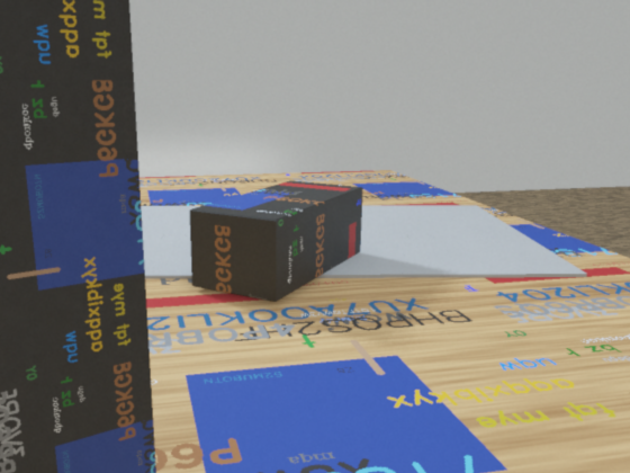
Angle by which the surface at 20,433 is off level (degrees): 90°
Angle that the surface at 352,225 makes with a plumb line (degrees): 0°
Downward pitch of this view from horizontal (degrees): 14°
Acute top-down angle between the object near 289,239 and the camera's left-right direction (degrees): 64°
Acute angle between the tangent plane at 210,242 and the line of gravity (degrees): 0°
